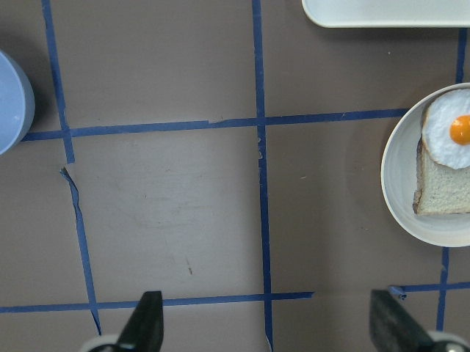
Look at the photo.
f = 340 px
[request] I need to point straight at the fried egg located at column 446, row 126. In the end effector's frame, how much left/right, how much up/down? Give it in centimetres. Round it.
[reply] You'd move 23cm right and 9cm up.
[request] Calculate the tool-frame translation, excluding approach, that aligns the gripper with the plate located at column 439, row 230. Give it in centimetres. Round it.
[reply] It's 25cm right and 4cm down.
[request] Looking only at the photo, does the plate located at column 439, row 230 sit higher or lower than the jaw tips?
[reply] The plate located at column 439, row 230 is higher in the photo.
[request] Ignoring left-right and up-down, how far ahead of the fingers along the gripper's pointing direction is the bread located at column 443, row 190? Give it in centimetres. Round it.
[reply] Around 26cm forward.
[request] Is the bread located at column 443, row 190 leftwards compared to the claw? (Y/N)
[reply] N.
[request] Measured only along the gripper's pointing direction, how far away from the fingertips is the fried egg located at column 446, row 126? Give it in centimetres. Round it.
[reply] Around 24cm forward.
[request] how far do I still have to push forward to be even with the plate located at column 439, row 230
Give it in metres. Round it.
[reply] 0.28m from the fingertips.
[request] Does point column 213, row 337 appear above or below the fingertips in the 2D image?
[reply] In the 2D image, point column 213, row 337 is below the fingertips.
